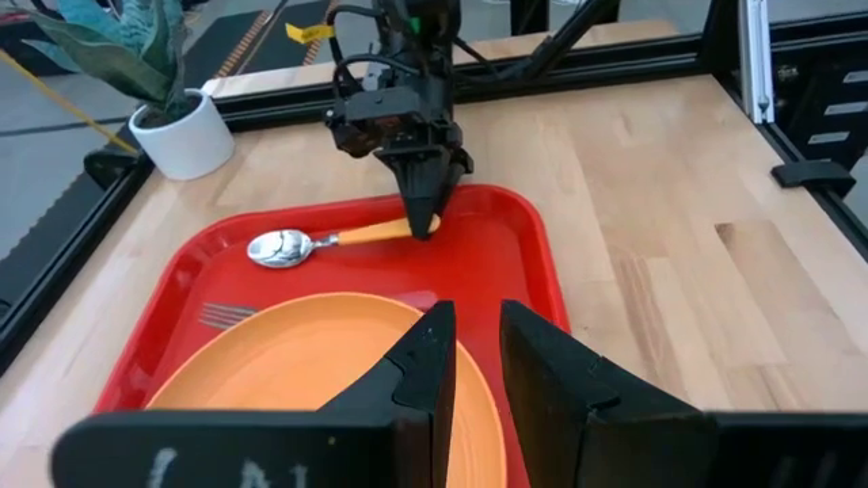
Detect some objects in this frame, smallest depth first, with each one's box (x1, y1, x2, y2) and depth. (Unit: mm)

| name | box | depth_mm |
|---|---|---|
| orange plate | [148, 293, 506, 488] | 337 |
| silver fork | [199, 302, 258, 329] | 388 |
| red tray | [95, 186, 570, 488] | 399 |
| potted green plant | [27, 0, 235, 180] | 449 |

